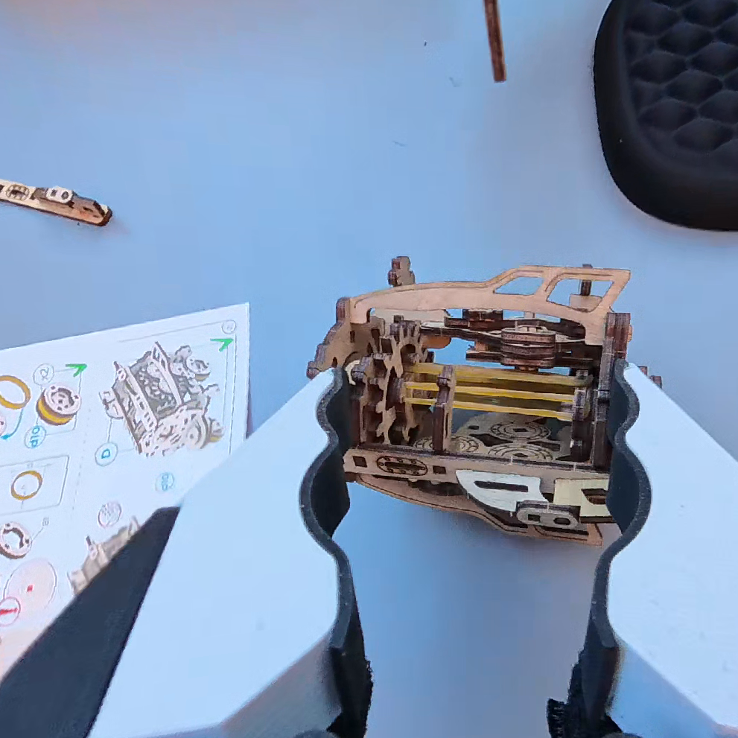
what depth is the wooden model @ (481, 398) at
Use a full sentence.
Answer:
The depth of the wooden model @ (481, 398) is 6.5 in.
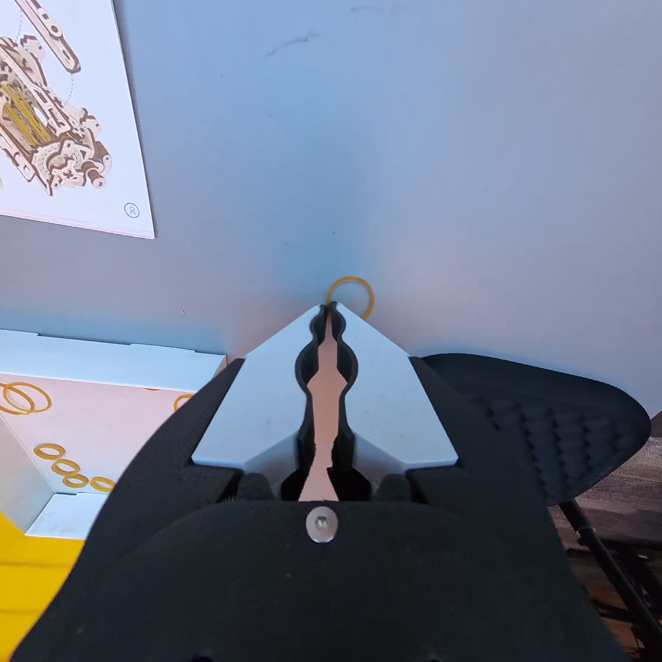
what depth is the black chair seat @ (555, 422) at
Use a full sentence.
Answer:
The depth of the black chair seat @ (555, 422) is 6.7 in.
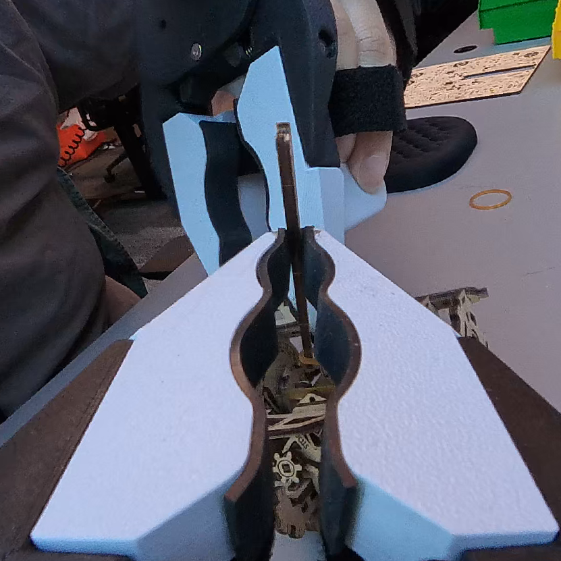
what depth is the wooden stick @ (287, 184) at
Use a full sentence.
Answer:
The depth of the wooden stick @ (287, 184) is 5.5 in.
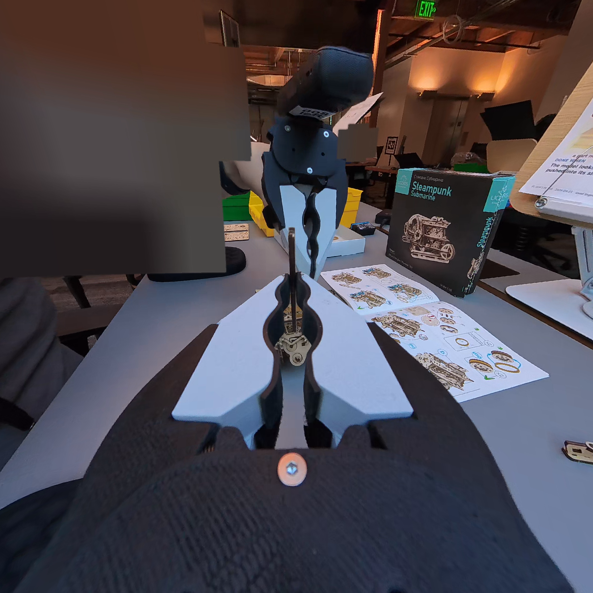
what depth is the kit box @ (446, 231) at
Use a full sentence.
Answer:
The depth of the kit box @ (446, 231) is 15.2 in.
